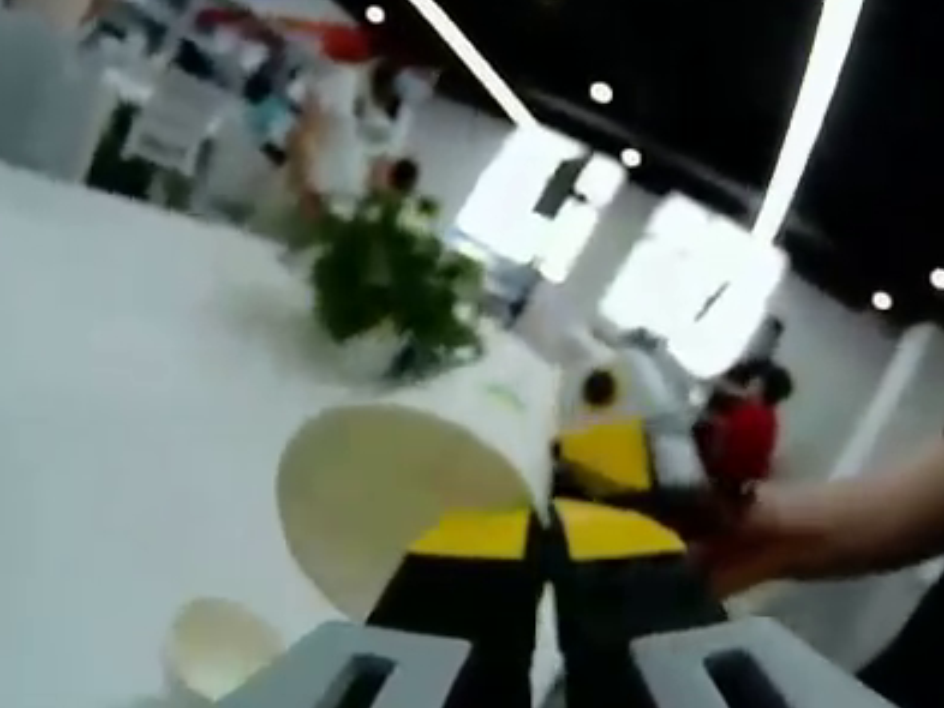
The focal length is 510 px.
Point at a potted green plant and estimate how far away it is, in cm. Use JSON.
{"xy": [395, 289], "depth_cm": 81.3}
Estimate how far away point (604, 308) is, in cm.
529.9
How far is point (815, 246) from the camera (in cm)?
469.4
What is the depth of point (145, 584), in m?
0.251
